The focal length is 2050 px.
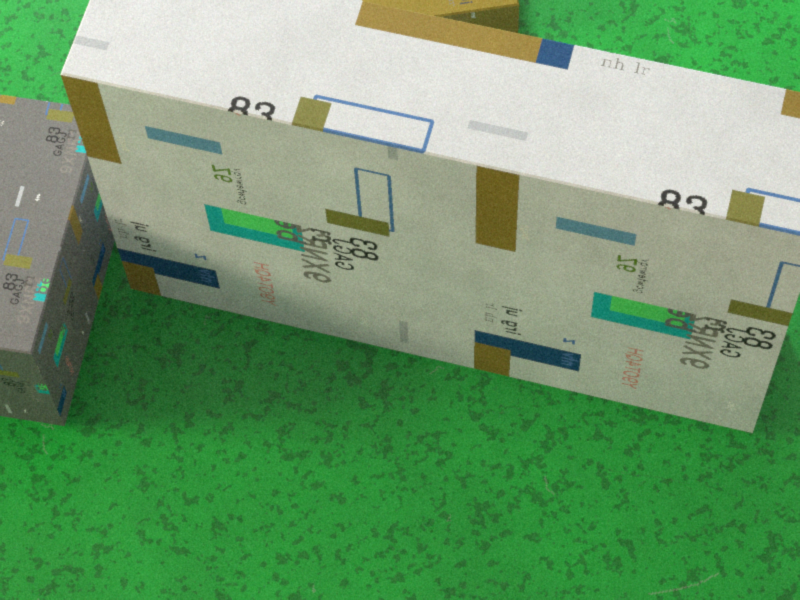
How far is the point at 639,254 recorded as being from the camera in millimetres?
791

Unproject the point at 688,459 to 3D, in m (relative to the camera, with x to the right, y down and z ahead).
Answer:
(0.128, 0.071, 0.908)

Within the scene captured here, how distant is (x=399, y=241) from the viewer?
0.835 m

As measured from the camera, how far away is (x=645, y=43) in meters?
1.003

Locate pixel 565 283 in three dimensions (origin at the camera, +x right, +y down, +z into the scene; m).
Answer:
(0.067, -0.007, 0.829)

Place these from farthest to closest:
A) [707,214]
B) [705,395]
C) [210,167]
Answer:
[705,395]
[210,167]
[707,214]

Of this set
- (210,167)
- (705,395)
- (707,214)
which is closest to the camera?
(707,214)

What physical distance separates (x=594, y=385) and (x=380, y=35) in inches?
8.20

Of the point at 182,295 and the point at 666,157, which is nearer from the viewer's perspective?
the point at 666,157

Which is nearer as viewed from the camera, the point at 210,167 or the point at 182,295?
the point at 210,167

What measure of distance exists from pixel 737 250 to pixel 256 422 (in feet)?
0.838

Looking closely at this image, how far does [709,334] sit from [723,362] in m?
0.025

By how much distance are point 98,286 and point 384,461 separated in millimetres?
157

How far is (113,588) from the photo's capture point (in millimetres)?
889

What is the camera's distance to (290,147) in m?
0.788

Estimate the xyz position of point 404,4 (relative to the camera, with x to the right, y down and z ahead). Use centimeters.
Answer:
(0.2, -14.2, 98.6)

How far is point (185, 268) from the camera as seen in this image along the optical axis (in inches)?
36.02

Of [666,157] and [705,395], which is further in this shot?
[705,395]

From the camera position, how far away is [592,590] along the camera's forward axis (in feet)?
2.895

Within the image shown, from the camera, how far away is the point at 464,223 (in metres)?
0.806

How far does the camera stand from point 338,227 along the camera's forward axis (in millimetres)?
838

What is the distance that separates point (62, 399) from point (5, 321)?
0.215 ft

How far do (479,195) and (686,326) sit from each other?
113mm
